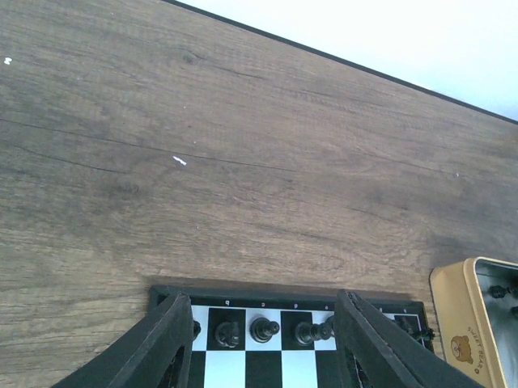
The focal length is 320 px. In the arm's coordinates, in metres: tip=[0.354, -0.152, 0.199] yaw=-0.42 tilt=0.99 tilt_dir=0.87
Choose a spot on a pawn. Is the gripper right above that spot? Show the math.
Pawn: at (263, 329)
Spot straight below the gripper: (173, 345)
Offset right in the picture ~ 0.063 m
Offset up in the picture ~ 0.012 m
Picture right, in the arm's axes = (cos(yaw), sin(yaw)) = (cos(-0.42), sin(-0.42)) = (0.913, -0.408)
Picture up, in the arm's axes = (-sin(yaw), cos(yaw)) = (0.408, 0.913)
Move = offset right * picture right + offset up * picture up = 0.063 * (0.913, -0.408) + 0.012 * (0.408, 0.913) = (0.062, -0.015) m
New position = tip + move = (0.354, -0.152) + (0.062, -0.015) = (0.416, -0.167) m
Length of the move = sqrt(0.062**2 + (-0.015)**2) = 0.064 m
Lined up (within 0.02 m)? 0.064 >= 0.02, so no
